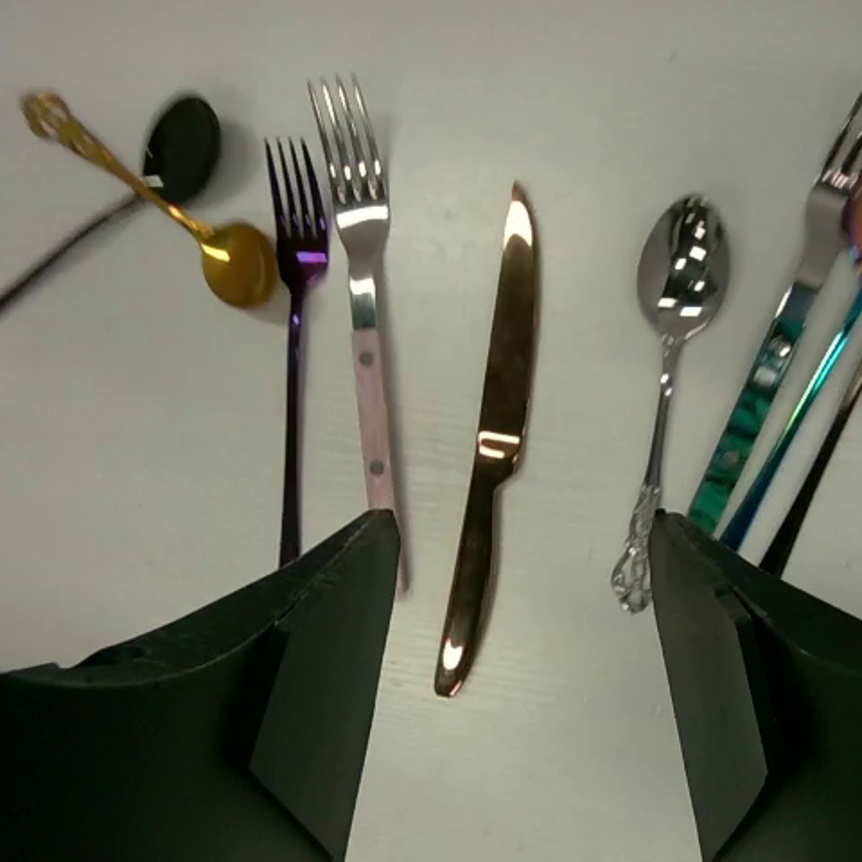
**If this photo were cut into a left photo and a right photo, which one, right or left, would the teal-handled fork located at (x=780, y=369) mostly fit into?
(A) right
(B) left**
A

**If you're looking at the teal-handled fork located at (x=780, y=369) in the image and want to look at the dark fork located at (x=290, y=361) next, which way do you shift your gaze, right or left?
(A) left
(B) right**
A

